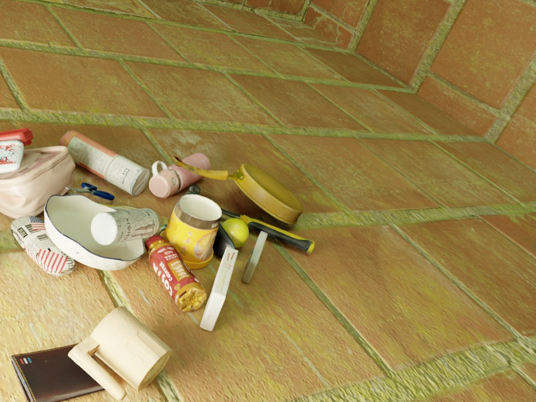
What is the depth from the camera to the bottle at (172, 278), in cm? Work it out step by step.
Edge pixels: (148, 238), (198, 308)
True span parallel to the image plane: about 16.3 cm
Span in pixels = sqrt((198 - 148)^2 + (308 - 238)^2) = 86 px
Focal length: about 580 px
Distance from the camera = focal length * true span / span in pixels = 580 * 16.3 / 86 = 109.9 cm
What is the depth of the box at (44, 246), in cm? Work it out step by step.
Edge pixels: (19, 218), (64, 275)
True span parallel to the image plane: about 13.3 cm
Span in pixels = sqrt((64 - 19)^2 + (275 - 218)^2) = 73 px
Distance from the camera = focal length * true span / span in pixels = 580 * 13.3 / 73 = 105.7 cm
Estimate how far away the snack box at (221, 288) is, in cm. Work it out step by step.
Edge pixels: (233, 247), (206, 330)
True span parallel to the image plane: about 16.1 cm
Span in pixels = sqrt((233 - 206)^2 + (330 - 247)^2) = 87 px
Distance from the camera = focal length * true span / span in pixels = 580 * 16.1 / 87 = 107.3 cm
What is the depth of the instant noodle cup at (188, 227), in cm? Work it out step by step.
Edge pixels: (217, 204), (187, 267)
True span parallel to the image plane: about 14.3 cm
Span in pixels = sqrt((217 - 187)^2 + (267 - 204)^2) = 70 px
Distance from the camera = focal length * true span / span in pixels = 580 * 14.3 / 70 = 118.5 cm
